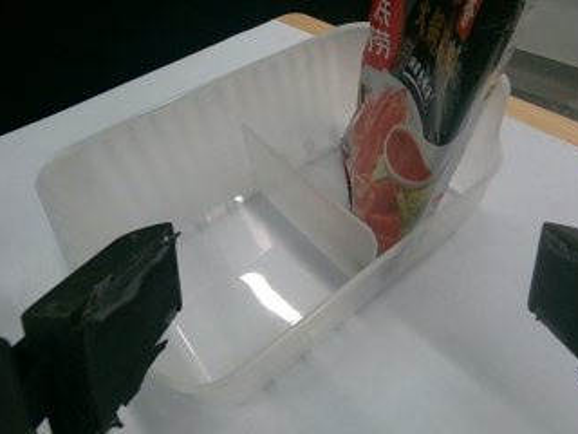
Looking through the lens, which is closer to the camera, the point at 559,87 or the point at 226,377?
the point at 226,377

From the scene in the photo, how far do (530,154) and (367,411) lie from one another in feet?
0.768

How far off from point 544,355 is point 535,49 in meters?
1.599

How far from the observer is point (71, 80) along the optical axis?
0.945 metres

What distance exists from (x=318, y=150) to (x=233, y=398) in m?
0.199

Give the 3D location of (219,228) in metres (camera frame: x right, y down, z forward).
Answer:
(-0.049, 0.008, 0.286)

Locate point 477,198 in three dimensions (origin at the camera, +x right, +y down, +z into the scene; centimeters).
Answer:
(11.7, -1.2, 23.4)

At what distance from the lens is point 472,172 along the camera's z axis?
0.253 meters

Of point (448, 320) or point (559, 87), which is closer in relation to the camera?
point (448, 320)

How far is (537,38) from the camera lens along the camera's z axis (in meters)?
1.369

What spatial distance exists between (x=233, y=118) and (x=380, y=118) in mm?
99

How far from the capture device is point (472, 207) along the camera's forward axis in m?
0.240

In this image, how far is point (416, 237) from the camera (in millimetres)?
204

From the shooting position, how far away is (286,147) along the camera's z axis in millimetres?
301

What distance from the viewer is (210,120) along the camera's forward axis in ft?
0.840

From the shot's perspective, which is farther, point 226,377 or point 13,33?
point 13,33

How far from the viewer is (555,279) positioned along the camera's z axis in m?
0.077

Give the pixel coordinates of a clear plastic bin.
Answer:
[212,245]
